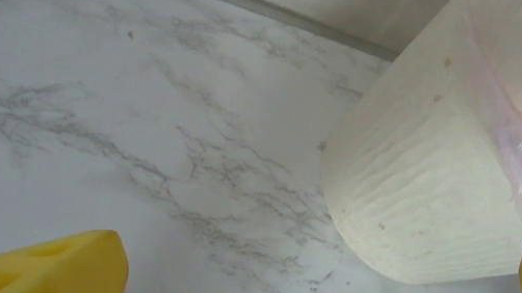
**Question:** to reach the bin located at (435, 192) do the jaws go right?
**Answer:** yes

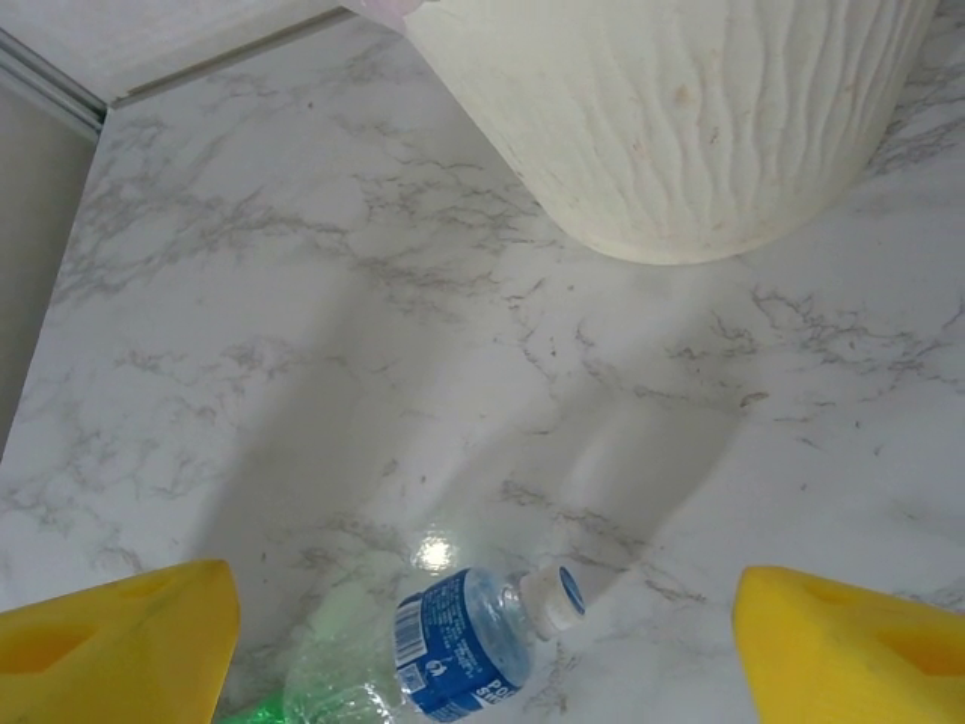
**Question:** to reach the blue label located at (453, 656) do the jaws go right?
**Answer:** no

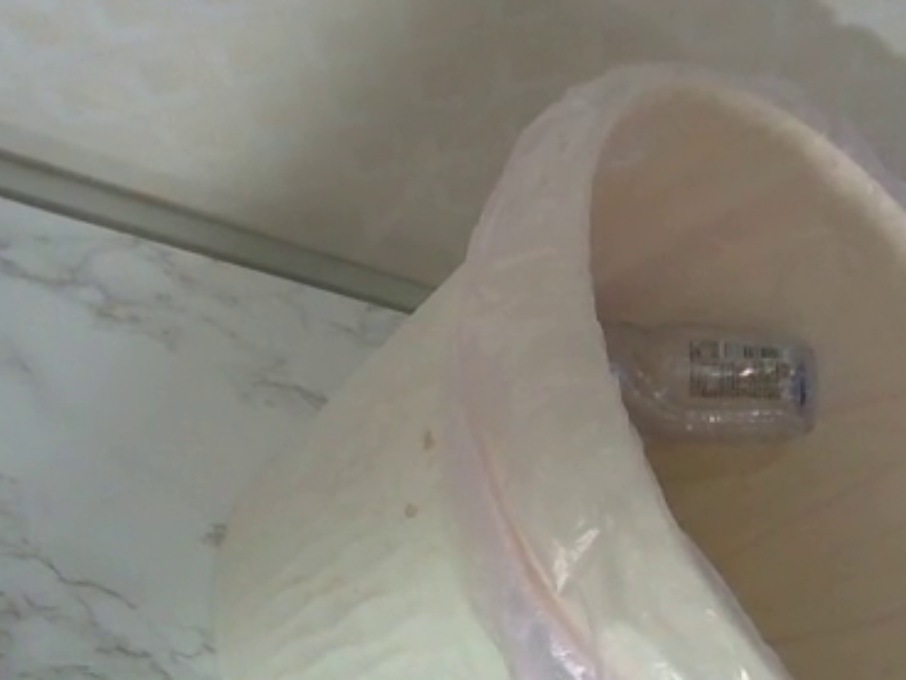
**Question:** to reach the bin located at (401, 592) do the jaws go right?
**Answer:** no

